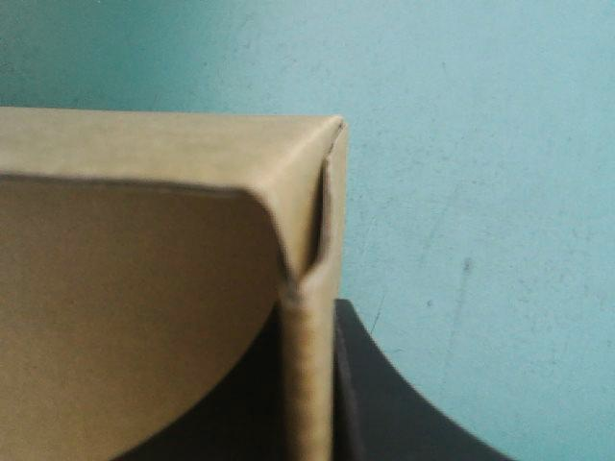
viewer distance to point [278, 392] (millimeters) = 78
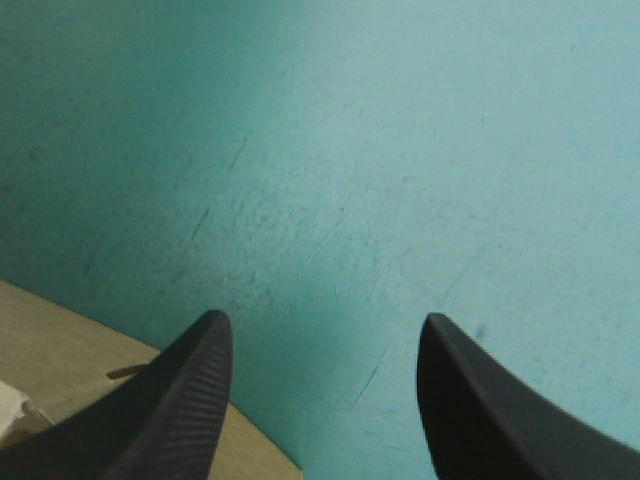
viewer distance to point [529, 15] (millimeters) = 354
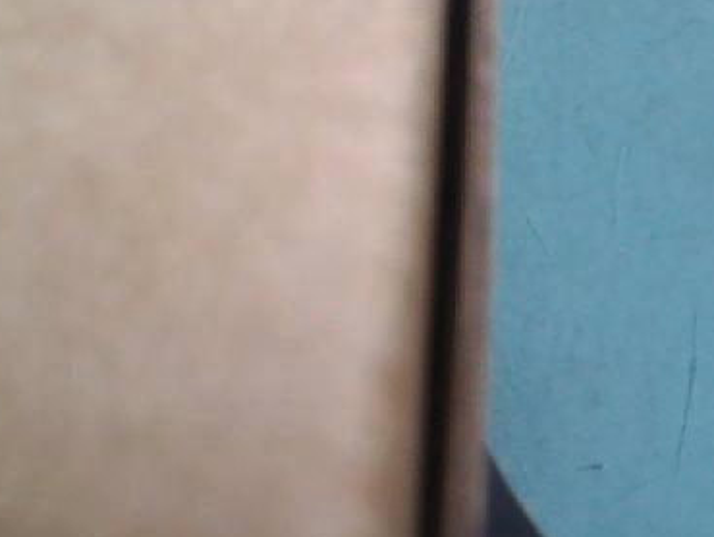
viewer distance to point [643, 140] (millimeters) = 271
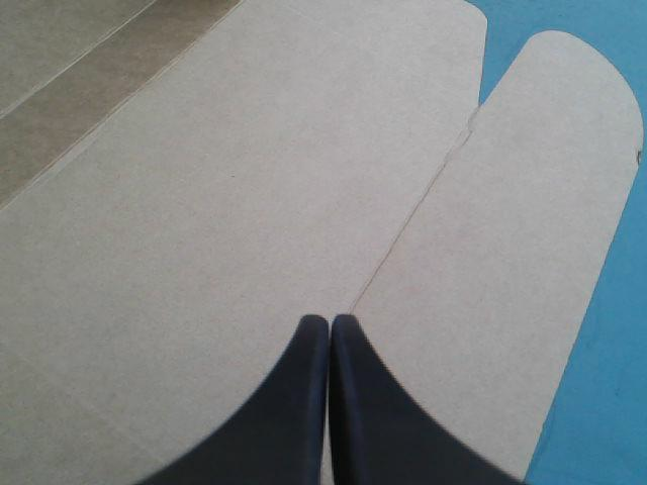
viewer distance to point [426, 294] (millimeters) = 259
